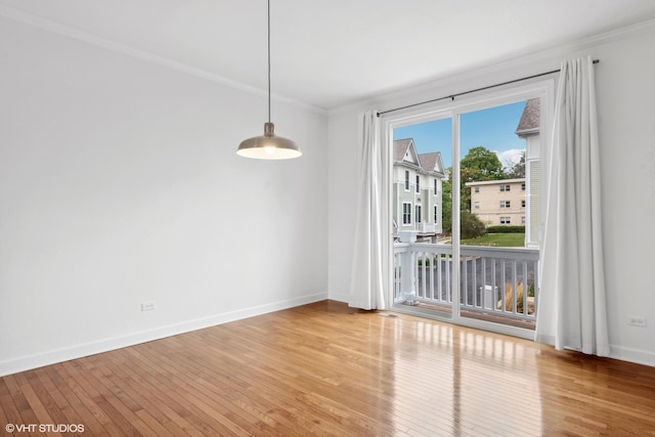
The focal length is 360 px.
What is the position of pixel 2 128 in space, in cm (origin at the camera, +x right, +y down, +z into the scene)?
(-266, -74, 297)

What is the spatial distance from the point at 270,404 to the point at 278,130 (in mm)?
3618

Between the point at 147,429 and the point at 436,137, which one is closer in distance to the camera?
the point at 147,429

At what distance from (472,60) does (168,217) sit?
3714 mm

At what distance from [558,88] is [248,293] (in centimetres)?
415

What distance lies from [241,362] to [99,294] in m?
1.54

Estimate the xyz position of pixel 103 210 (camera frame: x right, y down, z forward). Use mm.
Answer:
(-2162, -79, 3502)

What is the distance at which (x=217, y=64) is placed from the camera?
4.06 meters

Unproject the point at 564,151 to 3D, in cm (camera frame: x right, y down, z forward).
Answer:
(224, -63, 342)

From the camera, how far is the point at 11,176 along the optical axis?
9.86ft

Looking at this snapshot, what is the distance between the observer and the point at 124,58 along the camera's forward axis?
12.0 feet

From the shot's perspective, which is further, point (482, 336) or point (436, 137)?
point (436, 137)

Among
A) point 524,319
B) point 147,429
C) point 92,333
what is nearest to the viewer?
point 147,429

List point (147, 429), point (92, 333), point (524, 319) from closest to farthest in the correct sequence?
1. point (147, 429)
2. point (92, 333)
3. point (524, 319)

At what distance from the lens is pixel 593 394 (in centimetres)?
260

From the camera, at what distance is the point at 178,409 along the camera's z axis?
7.94ft

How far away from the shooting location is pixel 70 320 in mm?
3289

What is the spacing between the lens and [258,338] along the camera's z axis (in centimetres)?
388

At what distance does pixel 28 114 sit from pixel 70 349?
6.88 feet

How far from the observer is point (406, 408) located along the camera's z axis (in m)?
2.42

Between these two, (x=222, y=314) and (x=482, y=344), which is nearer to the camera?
(x=482, y=344)

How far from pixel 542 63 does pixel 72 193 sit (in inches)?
188

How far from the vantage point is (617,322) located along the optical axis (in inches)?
129
